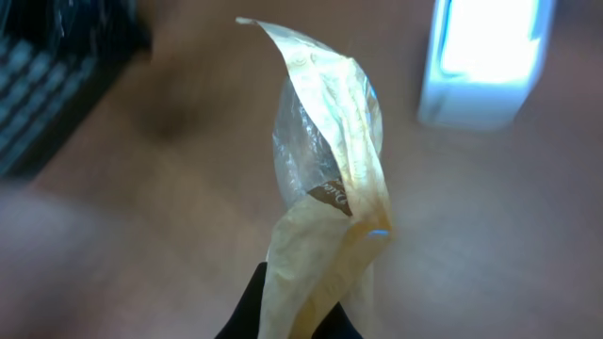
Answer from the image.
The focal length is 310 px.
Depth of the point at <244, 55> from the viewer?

43.7 centimetres

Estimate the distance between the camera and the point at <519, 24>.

26.6 centimetres

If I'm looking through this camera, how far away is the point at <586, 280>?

26.3 centimetres

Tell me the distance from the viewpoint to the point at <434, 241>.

30.2 centimetres

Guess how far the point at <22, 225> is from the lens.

44.1 centimetres

